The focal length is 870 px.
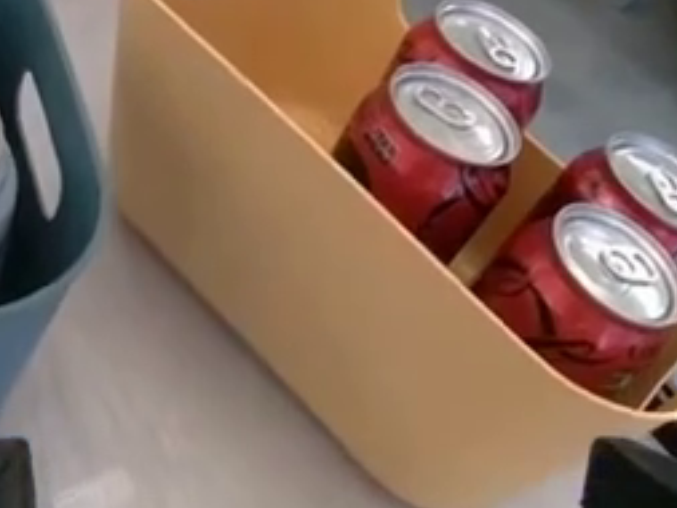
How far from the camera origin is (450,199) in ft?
1.070

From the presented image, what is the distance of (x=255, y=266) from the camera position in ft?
1.140

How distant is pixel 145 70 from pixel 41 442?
0.148 m

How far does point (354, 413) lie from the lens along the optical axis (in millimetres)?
348

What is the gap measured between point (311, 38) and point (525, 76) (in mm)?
142

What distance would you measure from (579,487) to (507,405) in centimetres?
14.8

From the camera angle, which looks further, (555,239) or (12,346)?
(555,239)

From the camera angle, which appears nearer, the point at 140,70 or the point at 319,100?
the point at 140,70

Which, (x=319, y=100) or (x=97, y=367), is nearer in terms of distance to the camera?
(x=97, y=367)

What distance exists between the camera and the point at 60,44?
26.5 cm

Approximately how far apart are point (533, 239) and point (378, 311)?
0.061 m

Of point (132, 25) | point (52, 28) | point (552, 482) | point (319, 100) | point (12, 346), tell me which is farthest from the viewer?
point (319, 100)

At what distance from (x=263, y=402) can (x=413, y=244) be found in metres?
0.122

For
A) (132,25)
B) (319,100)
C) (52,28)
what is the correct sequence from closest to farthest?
(52,28) < (132,25) < (319,100)

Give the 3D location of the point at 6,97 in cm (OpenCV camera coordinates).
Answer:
(-11.3, -5.3, 29.1)

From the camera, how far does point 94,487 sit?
31.1 centimetres

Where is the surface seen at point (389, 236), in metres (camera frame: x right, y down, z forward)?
(0.016, -0.005, 0.290)

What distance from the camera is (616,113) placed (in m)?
2.754

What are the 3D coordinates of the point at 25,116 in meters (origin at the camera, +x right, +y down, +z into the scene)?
(-0.110, -0.048, 0.301)

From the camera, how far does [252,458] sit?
0.349m

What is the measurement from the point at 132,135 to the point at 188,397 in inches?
4.43

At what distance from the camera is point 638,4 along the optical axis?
3.395 m

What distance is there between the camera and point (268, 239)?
33.4cm
